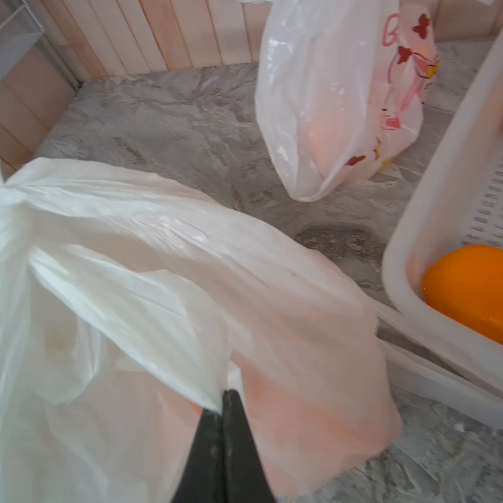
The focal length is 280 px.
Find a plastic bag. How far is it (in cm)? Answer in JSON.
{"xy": [350, 59], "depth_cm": 24.9}
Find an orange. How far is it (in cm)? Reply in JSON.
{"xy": [485, 287], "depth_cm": 20.8}
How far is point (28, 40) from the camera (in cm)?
56.3
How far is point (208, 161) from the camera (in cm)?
45.1
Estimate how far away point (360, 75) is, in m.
0.244
